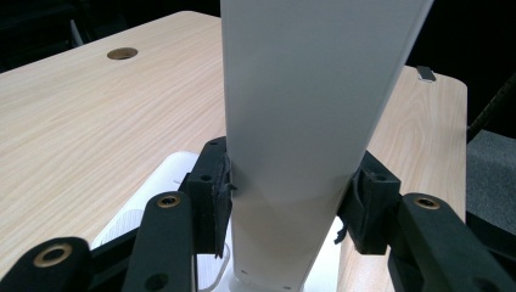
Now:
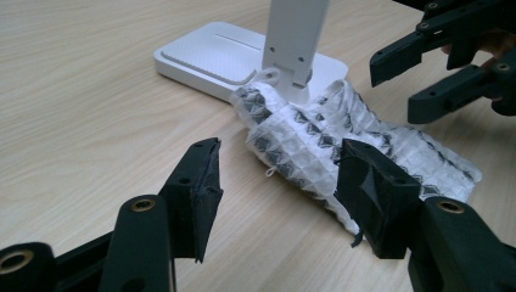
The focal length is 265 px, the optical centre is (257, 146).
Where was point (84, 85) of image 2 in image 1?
out of view
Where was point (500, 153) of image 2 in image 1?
hidden
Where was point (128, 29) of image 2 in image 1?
[36, 145]
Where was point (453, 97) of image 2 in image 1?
moved
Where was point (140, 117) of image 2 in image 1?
hidden
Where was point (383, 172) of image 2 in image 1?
on the gripper
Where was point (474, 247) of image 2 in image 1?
on the gripper
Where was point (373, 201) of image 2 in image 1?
on the gripper
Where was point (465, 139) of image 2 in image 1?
hidden
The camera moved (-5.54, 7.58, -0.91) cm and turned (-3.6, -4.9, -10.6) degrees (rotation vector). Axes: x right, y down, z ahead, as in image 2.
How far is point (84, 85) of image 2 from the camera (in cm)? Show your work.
Match in image 1: out of view, so can't triangulate
Depth ≈ 23.1 cm
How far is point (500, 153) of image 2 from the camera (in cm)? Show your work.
Match in image 1: hidden, so can't triangulate
Depth ≈ 22.9 cm
